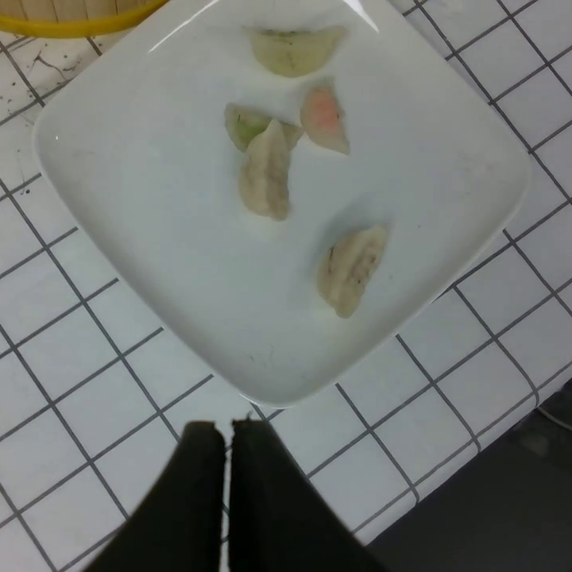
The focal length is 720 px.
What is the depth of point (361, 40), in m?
0.45
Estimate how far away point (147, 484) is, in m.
0.40
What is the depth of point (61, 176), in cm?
41.2
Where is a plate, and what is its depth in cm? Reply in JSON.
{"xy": [148, 206], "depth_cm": 42.5}
